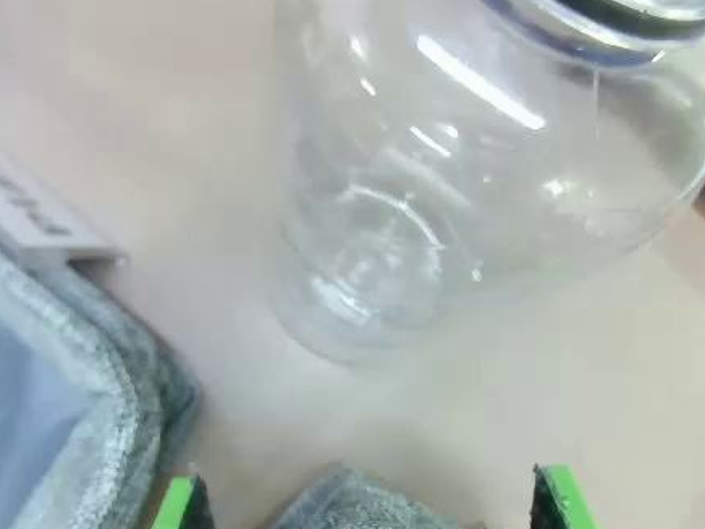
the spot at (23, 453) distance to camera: 0.22 metres
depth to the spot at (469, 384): 0.26 metres
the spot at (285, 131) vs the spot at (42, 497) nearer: the spot at (42, 497)
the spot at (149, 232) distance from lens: 0.26 metres
